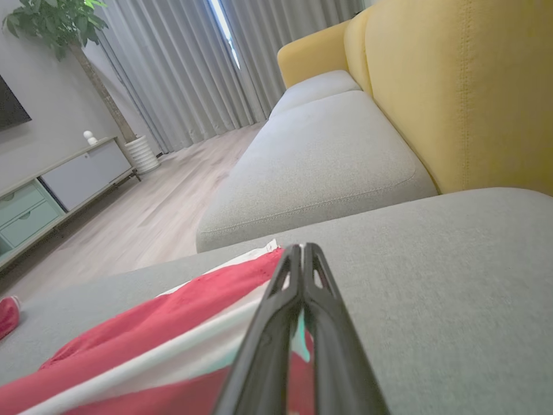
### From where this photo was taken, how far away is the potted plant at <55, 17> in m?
approx. 2.72 m

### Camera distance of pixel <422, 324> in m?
approx. 0.23 m

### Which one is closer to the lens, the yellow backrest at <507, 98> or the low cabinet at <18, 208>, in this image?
the yellow backrest

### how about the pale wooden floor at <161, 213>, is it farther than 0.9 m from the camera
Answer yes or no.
yes

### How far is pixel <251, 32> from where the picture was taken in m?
approx. 3.31 m

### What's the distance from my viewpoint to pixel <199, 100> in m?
approx. 3.74 m

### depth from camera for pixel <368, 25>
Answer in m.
approx. 1.23 m

